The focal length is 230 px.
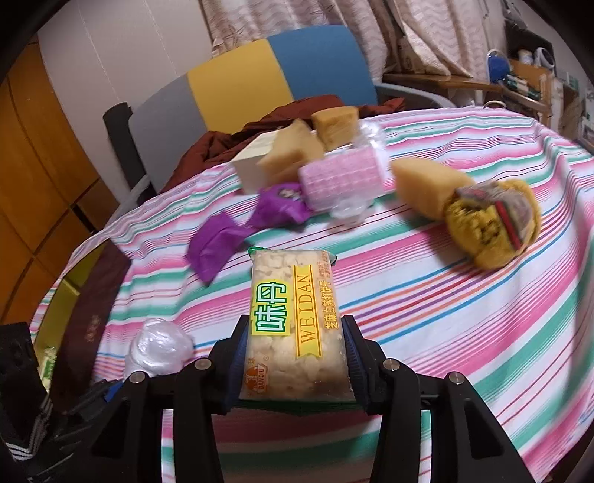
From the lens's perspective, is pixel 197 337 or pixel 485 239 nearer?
pixel 485 239

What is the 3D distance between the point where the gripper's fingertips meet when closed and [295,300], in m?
0.021

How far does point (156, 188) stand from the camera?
3.010 ft

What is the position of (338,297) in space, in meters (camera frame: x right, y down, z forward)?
(0.027, 0.024, 0.143)

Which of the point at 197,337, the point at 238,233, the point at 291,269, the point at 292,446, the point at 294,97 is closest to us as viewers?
the point at 292,446

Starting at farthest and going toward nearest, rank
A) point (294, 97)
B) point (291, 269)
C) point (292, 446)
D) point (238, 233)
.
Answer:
point (294, 97)
point (238, 233)
point (291, 269)
point (292, 446)

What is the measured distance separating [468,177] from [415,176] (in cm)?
4.9

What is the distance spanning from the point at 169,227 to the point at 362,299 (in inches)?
11.34

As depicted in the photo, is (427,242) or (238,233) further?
(238,233)

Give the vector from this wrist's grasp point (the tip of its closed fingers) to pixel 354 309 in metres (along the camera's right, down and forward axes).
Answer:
(0.035, -0.006, 0.005)

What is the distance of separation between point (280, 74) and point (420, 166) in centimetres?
87.3

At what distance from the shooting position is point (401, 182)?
0.163 m

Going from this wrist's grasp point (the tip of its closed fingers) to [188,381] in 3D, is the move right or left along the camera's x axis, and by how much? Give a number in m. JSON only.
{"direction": "left", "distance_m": 0.038}

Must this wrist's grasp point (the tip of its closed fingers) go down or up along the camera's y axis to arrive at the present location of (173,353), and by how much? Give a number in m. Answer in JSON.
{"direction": "down", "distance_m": 0.025}

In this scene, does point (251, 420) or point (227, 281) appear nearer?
point (251, 420)

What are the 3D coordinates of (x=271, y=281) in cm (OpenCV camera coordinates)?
(-1.4, 1.2, 12.7)

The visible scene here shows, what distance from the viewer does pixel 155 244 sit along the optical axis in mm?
274

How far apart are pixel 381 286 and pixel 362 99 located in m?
0.980

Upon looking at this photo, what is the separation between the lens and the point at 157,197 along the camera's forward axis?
44.3cm

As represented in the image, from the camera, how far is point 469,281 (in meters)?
0.117

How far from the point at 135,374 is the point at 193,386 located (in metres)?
0.027

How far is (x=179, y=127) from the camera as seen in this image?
775 mm

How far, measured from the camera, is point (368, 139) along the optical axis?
0.832ft

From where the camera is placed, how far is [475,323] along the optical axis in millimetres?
99

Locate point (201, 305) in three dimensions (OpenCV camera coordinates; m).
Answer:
(-0.078, 0.037, 0.174)

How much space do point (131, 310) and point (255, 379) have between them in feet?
0.653

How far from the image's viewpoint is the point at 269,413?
0.341 feet
